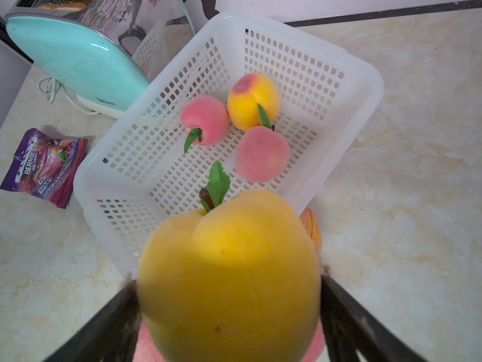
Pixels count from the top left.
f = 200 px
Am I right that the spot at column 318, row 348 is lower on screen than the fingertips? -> Yes.
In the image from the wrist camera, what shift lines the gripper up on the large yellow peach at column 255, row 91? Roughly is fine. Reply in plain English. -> 3 cm to the right and 6 cm up in the gripper's frame.
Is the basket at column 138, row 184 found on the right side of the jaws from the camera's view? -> no
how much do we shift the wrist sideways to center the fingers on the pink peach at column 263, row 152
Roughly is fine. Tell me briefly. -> Approximately 4 cm to the right.
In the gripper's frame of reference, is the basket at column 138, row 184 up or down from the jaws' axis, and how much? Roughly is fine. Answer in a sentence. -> The up/down move of the end effector in its own frame that lines it up with the basket at column 138, row 184 is 8 cm down.
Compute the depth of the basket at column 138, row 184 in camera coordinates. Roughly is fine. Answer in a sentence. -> I'd estimate 35 cm.
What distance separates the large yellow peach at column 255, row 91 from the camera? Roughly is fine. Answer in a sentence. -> I'd estimate 29 cm.
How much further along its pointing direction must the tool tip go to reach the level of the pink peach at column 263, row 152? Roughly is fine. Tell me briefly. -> 19 cm from the fingertips.
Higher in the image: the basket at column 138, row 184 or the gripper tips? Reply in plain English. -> The basket at column 138, row 184 is higher in the image.
